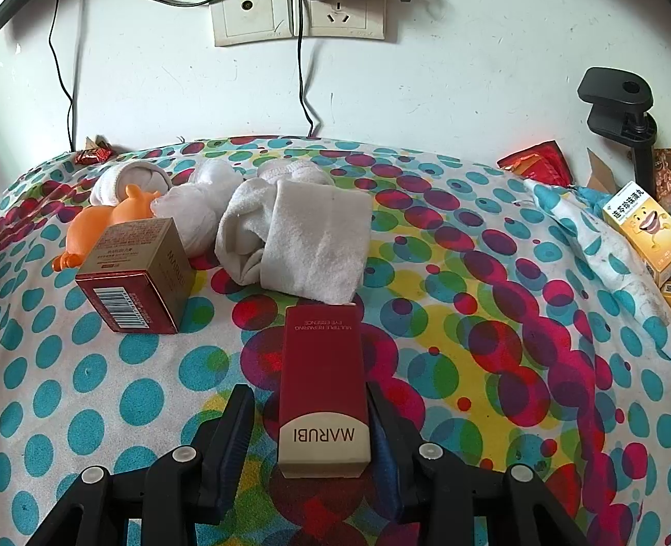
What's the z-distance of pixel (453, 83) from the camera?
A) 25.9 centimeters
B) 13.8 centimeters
A) 25.9 centimeters
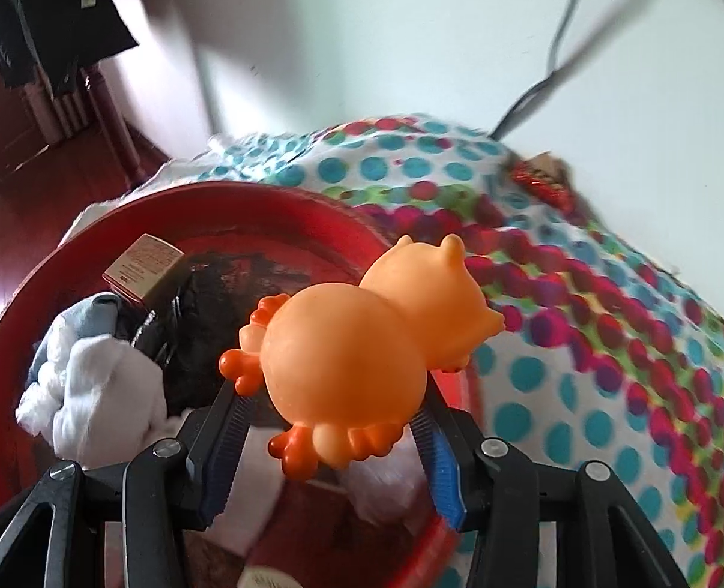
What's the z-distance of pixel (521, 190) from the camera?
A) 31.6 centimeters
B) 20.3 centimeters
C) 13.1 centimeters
A) 31.6 centimeters
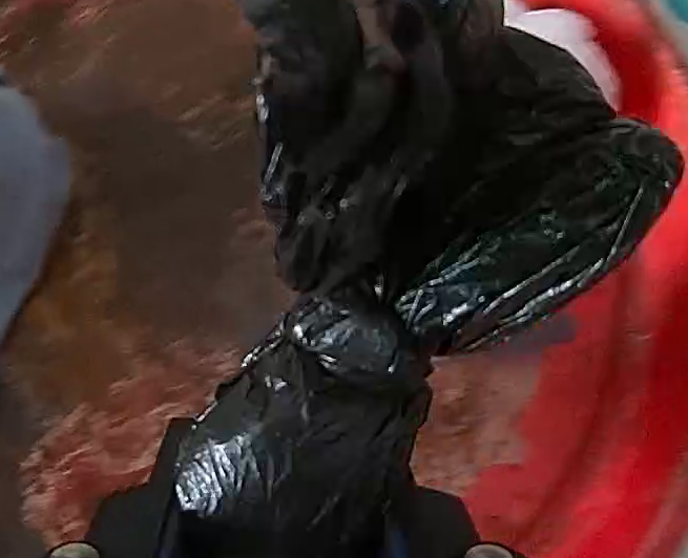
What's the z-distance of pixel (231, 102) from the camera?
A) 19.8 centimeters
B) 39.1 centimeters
A) 19.8 centimeters
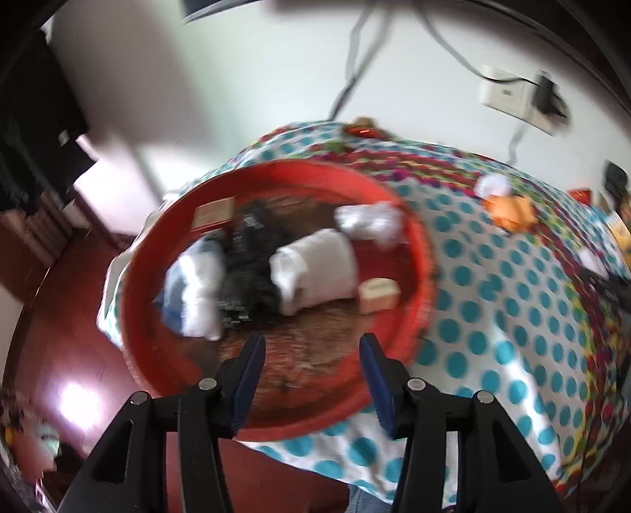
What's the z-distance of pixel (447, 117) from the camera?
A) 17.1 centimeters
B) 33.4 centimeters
B) 33.4 centimeters
